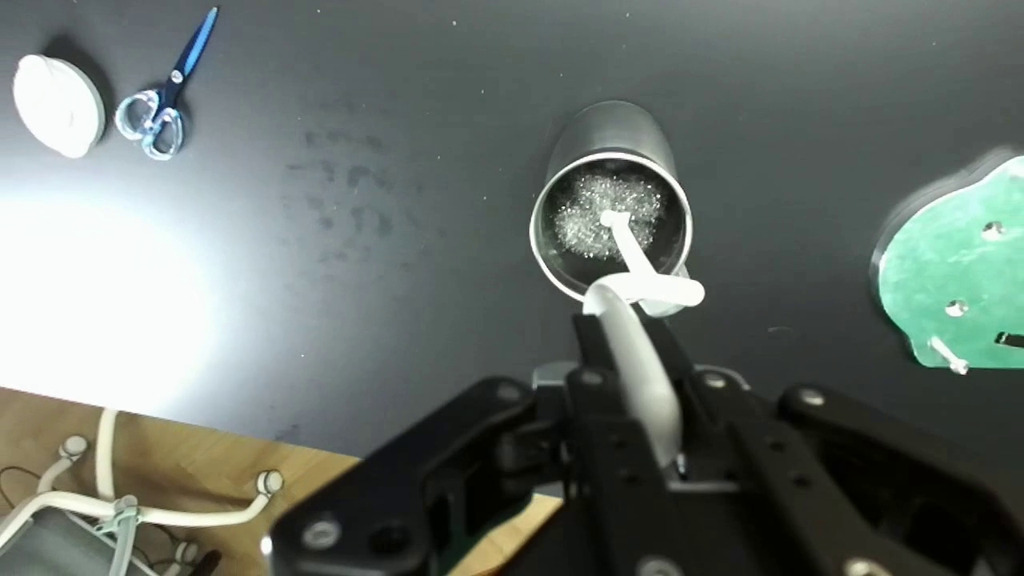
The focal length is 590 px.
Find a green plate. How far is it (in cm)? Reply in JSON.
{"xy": [947, 262], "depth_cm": 49.4}
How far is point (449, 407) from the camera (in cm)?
11.5
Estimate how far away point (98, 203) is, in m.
0.625
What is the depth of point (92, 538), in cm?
133.7
